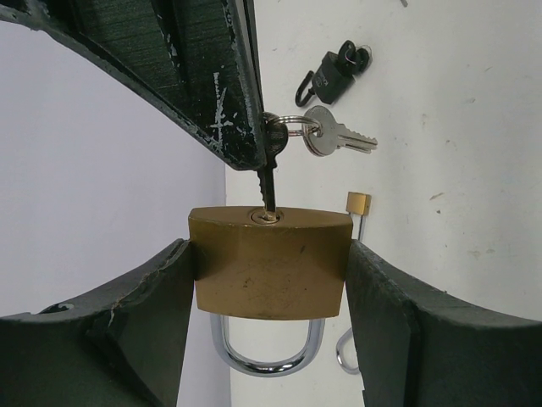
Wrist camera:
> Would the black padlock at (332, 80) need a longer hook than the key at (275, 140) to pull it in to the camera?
yes
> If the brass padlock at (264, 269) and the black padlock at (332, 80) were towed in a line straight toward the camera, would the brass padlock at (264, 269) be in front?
yes
